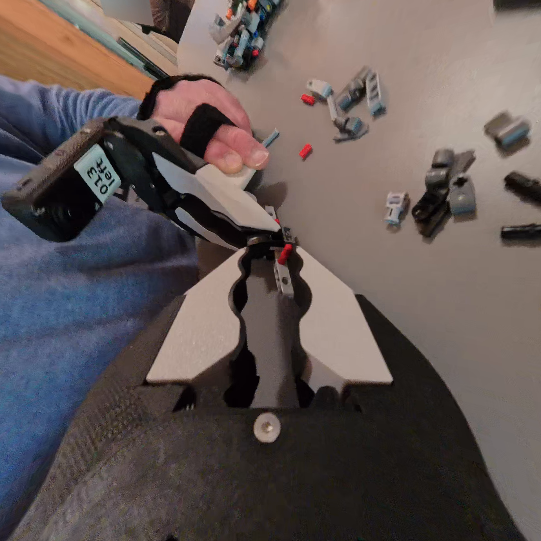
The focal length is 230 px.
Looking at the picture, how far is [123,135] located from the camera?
0.16 m

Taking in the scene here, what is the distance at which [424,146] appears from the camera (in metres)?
0.12

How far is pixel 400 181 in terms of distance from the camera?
0.12 m

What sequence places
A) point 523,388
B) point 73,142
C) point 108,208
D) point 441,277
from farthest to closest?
point 108,208 → point 73,142 → point 441,277 → point 523,388

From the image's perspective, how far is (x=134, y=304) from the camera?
21.4 centimetres

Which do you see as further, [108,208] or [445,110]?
[108,208]

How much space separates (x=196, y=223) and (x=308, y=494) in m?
0.19

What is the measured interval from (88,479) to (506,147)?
16.7 cm

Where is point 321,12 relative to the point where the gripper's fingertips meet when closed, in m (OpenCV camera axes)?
(0.043, -0.203, 0.039)

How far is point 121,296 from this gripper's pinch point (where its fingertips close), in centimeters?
15.5

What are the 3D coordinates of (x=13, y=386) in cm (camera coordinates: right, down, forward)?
(-17.1, 7.7, 15.2)

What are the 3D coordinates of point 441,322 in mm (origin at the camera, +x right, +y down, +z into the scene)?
(76, 23, 100)

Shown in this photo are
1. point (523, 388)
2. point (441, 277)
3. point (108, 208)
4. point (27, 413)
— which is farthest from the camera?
point (108, 208)

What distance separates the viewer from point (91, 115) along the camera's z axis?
31.0cm

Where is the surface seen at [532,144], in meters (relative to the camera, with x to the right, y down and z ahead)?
(0.102, -0.049, 0.089)

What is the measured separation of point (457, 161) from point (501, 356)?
8.4 cm

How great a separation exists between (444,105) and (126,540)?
0.18 metres

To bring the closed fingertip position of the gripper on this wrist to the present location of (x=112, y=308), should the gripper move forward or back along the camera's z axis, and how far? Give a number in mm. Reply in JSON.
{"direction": "forward", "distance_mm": 50}

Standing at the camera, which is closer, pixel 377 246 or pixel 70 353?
pixel 377 246

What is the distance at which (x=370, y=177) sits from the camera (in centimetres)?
13.6

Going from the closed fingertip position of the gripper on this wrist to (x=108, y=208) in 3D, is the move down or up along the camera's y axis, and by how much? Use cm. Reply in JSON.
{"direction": "up", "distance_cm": 5.4}

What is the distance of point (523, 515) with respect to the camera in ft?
0.25

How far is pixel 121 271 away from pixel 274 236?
0.528 feet

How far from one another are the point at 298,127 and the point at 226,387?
7.86 inches

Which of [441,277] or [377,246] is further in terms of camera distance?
[377,246]

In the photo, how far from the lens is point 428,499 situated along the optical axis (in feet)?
0.13

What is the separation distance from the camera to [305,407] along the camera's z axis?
0.464ft
